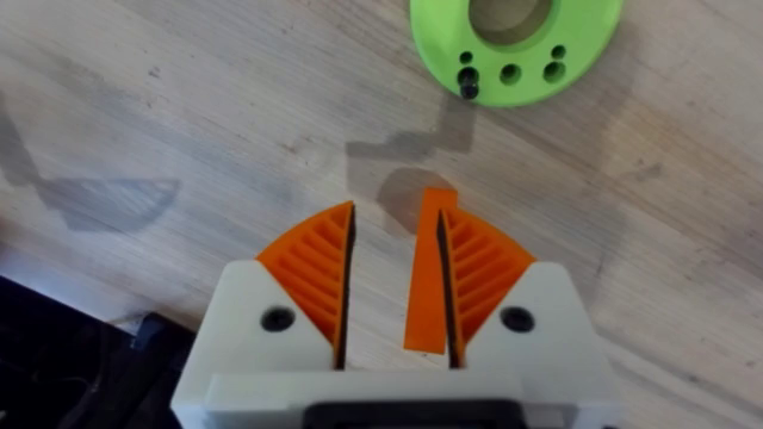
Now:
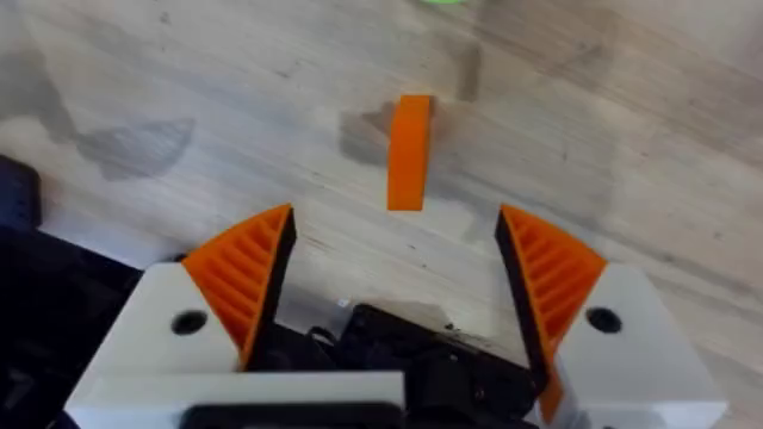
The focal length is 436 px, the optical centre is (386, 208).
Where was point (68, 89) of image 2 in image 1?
[31, 132]
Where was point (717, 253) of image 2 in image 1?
[746, 380]
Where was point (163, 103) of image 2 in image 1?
[145, 160]
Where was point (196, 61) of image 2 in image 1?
[187, 121]
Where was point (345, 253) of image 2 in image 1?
hidden
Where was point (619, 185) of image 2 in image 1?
[654, 304]
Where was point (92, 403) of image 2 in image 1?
on the gripper
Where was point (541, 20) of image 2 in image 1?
[599, 130]
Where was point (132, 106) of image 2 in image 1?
[107, 159]
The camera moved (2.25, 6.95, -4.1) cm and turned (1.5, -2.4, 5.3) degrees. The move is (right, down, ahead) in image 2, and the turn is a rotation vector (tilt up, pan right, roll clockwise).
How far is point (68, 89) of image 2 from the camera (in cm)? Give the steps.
In image 1: (31, 132)
Lens distortion: small
Without the rotation = (31, 132) rotated by (-1.5, 2.4, -5.3) degrees = (57, 177)
Shift in y = 177 - 89 = 88 px
Pixels from centre = 177 - 208 = -31 px
Depth = (focal length * move down - pixels from centre * move ahead) / shift = (436 * 6.95 - (-31) * (-4.1)) / 88 = (3030.2 - 127.1) / 88 = 2903.1 / 88 = 33.0 cm
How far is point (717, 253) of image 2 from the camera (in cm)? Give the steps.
In image 1: (746, 380)
Lens distortion: small
Without the rotation = (746, 380) rotated by (-1.5, 2.4, -5.3) degrees = (798, 363)
Shift in y = 363 - 253 = 110 px
Pixels from centre = 363 - 208 = 155 px
Depth = (focal length * move down - pixels from centre * move ahead) / shift = (436 * 6.95 - 155 * (-4.1)) / 110 = (3030.2 - (-635.5)) / 110 = 3665.7 / 110 = 33.3 cm
